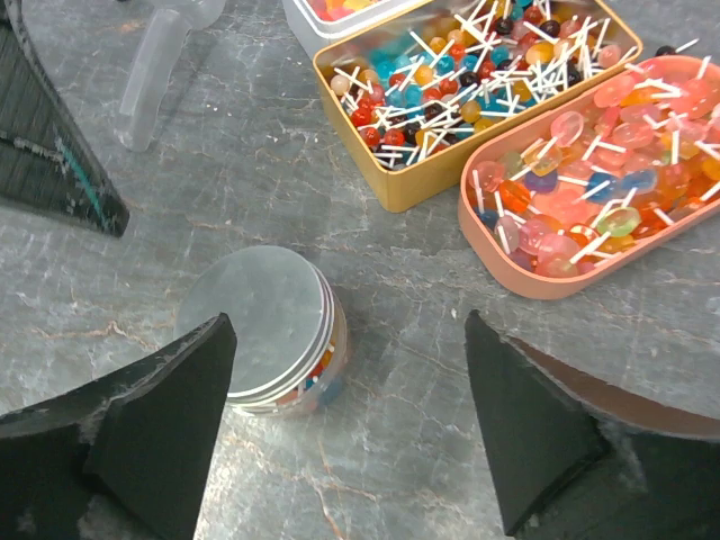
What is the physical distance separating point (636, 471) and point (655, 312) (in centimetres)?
27.8

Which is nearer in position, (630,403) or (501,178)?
(630,403)

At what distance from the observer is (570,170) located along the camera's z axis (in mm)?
321

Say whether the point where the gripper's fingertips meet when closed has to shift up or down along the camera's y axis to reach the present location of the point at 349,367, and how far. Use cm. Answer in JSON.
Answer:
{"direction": "down", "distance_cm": 4.3}

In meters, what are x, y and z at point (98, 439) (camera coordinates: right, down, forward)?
(-0.038, 0.025, 0.070)

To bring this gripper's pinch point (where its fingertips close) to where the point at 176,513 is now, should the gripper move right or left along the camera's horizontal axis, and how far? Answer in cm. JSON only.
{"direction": "left", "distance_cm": 3.5}

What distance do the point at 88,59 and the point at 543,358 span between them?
1.523ft

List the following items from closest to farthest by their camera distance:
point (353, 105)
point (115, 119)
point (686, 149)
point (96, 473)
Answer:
point (96, 473), point (686, 149), point (353, 105), point (115, 119)

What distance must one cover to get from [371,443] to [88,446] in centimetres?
23.3

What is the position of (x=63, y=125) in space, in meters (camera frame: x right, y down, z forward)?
(-0.114, -0.056, 0.184)

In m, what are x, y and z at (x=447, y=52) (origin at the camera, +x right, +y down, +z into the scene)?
(0.065, -0.163, 0.365)

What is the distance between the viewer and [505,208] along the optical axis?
31.0cm

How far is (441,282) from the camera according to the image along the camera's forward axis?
0.32 meters

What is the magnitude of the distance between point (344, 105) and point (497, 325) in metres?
0.19

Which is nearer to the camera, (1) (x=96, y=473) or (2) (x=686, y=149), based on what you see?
(1) (x=96, y=473)

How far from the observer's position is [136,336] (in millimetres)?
320

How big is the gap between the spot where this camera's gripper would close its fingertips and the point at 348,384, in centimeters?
15.7

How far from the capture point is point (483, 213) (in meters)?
0.30

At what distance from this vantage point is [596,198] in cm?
31.0

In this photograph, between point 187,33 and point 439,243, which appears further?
point 187,33

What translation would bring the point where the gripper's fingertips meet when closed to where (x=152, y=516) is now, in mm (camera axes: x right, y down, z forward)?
(-35, 29, -60)

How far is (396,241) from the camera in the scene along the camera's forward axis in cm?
32.9

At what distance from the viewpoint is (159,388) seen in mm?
91

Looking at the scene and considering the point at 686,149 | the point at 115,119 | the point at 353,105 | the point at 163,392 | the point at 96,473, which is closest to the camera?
the point at 96,473

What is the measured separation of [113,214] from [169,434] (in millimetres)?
136

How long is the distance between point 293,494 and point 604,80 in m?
0.32

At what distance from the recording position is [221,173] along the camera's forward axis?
36.2 cm
